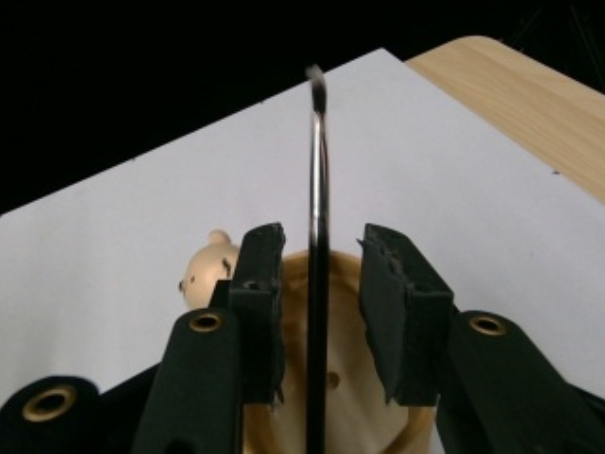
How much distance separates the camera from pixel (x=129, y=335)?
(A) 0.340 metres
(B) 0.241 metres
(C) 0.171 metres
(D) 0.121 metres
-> B
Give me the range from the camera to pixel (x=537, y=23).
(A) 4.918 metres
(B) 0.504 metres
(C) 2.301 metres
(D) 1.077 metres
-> D
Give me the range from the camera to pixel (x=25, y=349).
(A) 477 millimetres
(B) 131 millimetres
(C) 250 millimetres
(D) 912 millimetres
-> C
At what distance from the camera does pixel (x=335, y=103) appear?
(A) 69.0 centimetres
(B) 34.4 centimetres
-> B
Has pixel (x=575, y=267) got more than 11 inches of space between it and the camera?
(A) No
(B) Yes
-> A
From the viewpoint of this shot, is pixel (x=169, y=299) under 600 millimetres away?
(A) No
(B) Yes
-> B
